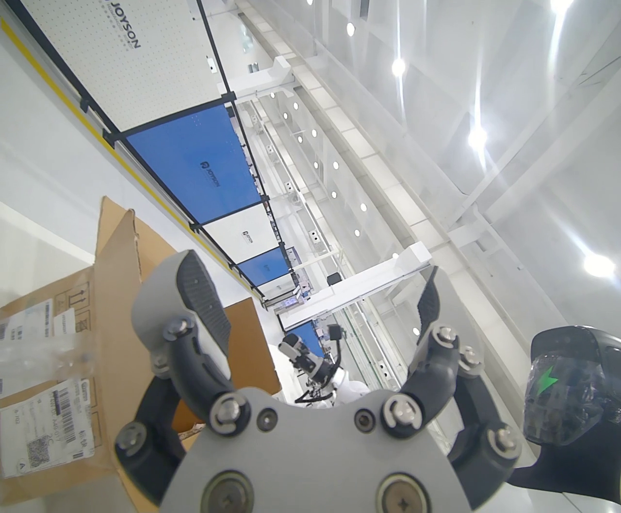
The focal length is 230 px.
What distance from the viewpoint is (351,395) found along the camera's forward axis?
52.9 centimetres

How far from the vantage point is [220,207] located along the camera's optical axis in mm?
3045

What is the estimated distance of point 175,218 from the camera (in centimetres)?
266.5

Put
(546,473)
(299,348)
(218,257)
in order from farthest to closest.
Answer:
(218,257), (299,348), (546,473)

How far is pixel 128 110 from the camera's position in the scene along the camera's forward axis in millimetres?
1803

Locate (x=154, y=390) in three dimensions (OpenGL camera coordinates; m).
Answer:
(-0.057, -0.047, -0.078)

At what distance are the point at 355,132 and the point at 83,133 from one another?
5740 millimetres

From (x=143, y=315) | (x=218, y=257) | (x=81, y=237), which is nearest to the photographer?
(x=143, y=315)

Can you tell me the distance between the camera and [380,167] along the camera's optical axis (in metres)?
5.683

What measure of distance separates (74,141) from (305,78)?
695.7cm

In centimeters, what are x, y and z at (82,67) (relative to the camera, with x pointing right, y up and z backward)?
(-166.2, 133.1, -145.3)

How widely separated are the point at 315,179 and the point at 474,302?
5818 mm

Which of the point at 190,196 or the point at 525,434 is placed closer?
the point at 525,434

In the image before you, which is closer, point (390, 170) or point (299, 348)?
point (299, 348)

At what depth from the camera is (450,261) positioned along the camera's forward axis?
4909 millimetres

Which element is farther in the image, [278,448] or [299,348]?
[299,348]

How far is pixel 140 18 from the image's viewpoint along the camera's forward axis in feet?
4.539

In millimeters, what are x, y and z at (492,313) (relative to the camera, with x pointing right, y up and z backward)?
(3538, -1144, -4551)

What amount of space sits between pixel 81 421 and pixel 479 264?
5.657 m

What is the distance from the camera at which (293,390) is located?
1884mm

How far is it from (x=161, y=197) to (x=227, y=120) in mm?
1106

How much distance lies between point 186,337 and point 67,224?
5.636ft

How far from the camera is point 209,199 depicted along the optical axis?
287.3 cm
